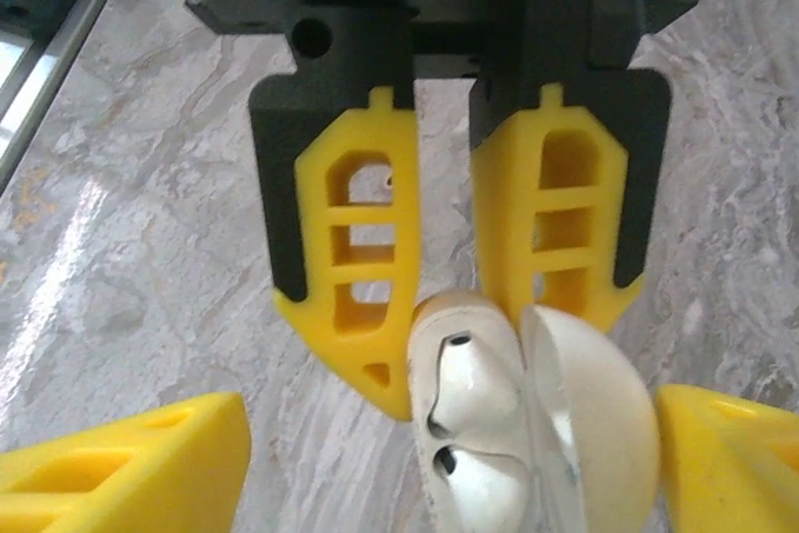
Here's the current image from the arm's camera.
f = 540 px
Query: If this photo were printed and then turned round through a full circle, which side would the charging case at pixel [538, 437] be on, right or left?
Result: right
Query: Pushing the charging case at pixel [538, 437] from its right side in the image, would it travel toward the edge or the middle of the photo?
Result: the middle
